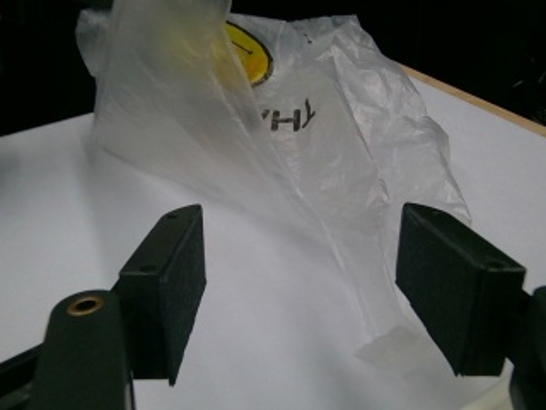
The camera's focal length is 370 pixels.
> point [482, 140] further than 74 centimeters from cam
no
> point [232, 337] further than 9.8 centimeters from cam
yes
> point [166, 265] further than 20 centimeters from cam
no
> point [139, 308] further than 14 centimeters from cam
no
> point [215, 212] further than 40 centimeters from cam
no
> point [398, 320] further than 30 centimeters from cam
no
